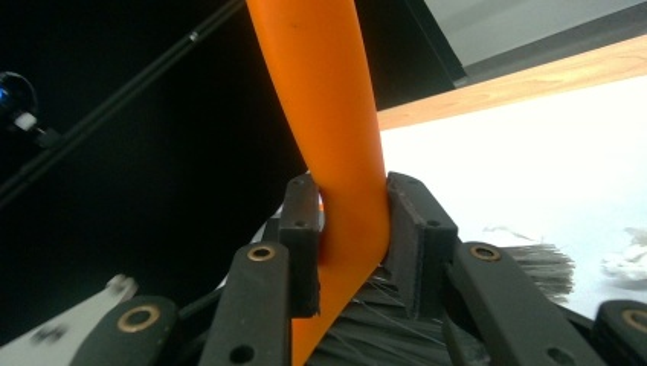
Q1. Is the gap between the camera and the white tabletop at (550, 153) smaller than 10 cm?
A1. No

